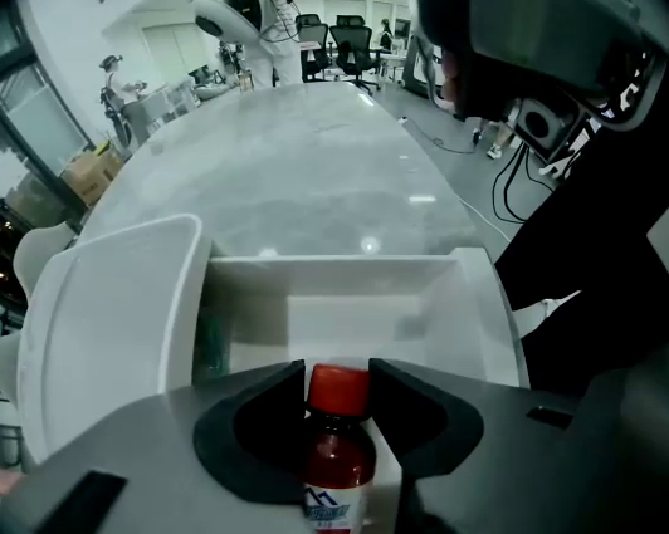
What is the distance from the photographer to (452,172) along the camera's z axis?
6.012 feet

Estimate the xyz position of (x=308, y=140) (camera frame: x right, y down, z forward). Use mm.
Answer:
(-44, -217, 287)

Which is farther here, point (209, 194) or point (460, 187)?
point (460, 187)

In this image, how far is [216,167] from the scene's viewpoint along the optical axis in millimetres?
265

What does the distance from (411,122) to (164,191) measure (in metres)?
2.977

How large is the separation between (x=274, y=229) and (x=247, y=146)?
0.694ft

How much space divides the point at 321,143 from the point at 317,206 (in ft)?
0.473

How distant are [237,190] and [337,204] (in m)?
0.143

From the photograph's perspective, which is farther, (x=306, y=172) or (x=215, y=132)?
(x=215, y=132)

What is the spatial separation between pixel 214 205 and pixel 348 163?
0.196 meters

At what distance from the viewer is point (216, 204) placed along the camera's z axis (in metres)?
0.226

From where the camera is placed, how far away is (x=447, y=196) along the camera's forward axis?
8.91 inches

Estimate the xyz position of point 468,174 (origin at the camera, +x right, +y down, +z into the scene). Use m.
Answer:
(1.566, -1.101, 1.831)

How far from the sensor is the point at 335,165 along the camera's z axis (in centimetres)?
25.4

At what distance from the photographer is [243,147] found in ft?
0.945

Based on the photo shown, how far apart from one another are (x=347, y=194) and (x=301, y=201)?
58mm

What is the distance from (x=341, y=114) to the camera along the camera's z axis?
33.2cm

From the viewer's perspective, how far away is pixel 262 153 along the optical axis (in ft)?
0.898

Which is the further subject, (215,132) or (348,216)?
(215,132)

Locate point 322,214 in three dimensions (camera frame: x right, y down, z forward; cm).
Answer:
(-1.4, -6.1, 21.4)

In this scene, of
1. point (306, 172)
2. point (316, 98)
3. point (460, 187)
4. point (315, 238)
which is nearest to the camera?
point (315, 238)

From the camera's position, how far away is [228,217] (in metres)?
0.215

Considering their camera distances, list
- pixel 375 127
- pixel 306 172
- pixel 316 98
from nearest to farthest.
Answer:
pixel 306 172
pixel 375 127
pixel 316 98
